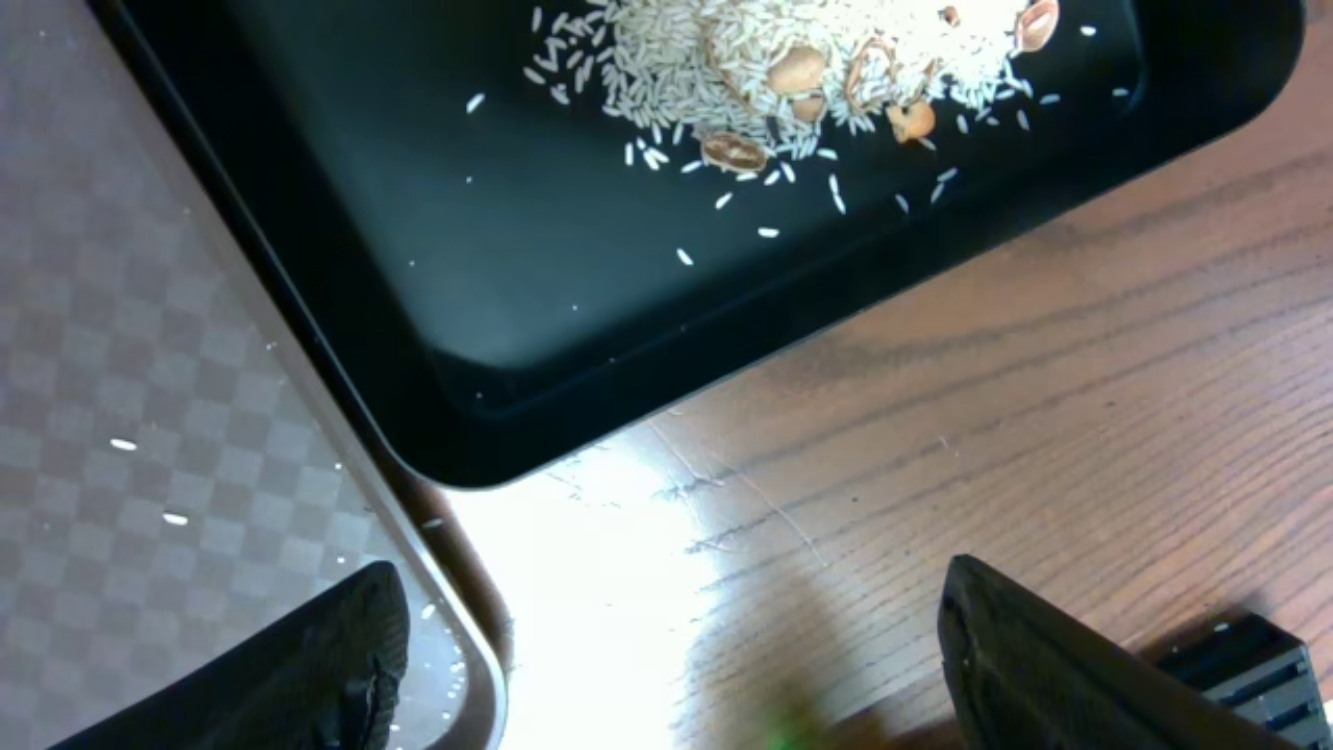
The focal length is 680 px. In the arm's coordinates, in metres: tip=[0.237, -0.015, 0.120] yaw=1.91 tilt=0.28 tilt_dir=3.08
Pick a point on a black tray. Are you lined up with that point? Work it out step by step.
Black tray: pixel (507, 315)
Where the gripper would land: (623, 440)
Gap right in the image ~ -0.034 m
Gap up in the image ~ 0.032 m
Image right, in the arm's axes = (cos(yaw), sin(yaw)) = (cos(1.91), sin(1.91)) = (-0.333, 0.943)
Image up, in the arm's axes = (-sin(yaw), cos(yaw)) = (-0.943, -0.333)
Move = gap right * image right + gap up * image up = -0.034 * (-0.333, 0.943) + 0.032 * (-0.943, -0.333) = (-0.019, -0.043) m
New position = tip + move = (0.237, -0.015) + (-0.019, -0.043) = (0.218, -0.058) m
Length of the move = sqrt((-0.019)**2 + (-0.043)**2) = 0.047 m
Lined up (within 0.02 m)? 0.047 >= 0.02, so no
